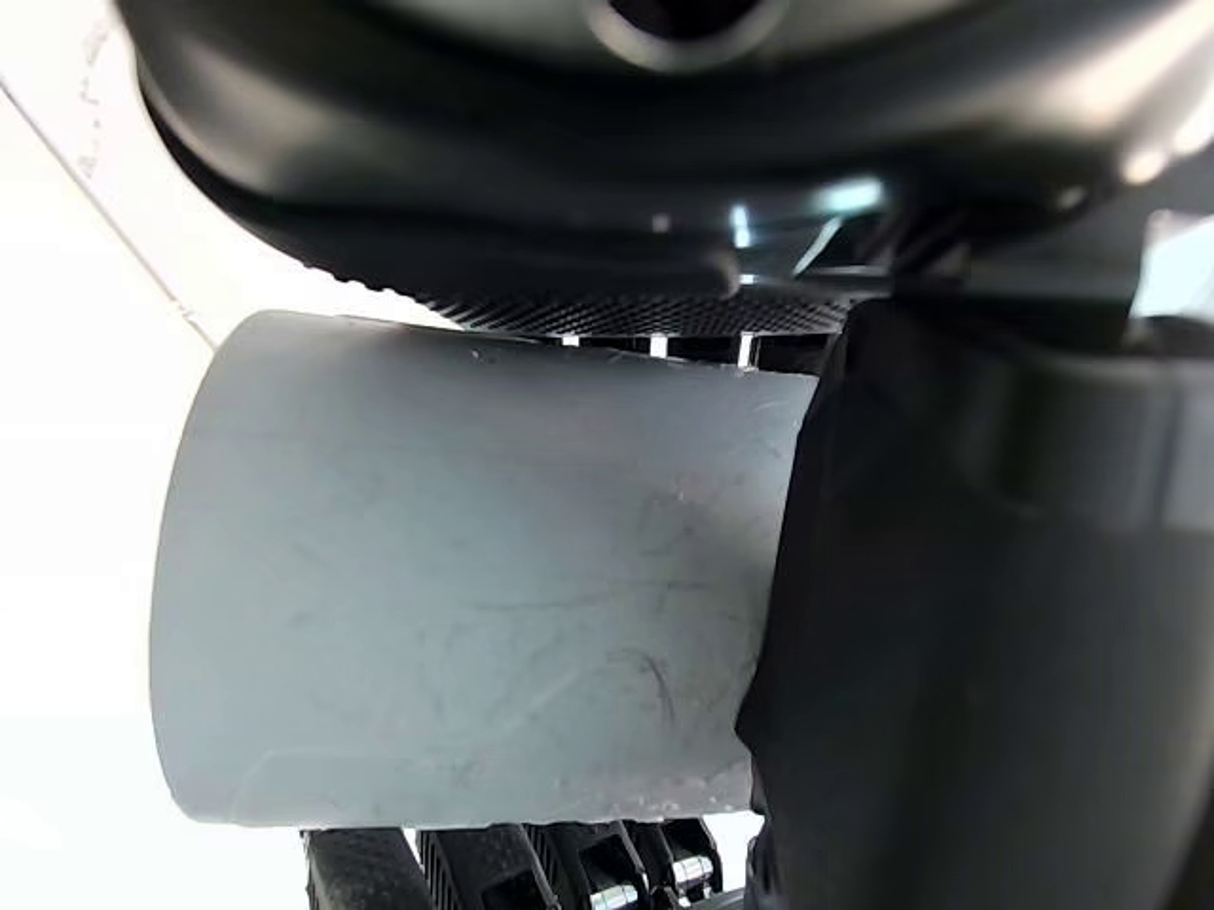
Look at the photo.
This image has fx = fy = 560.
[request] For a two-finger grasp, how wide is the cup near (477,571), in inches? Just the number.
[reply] 2.6
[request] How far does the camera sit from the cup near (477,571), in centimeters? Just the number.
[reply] 6.3
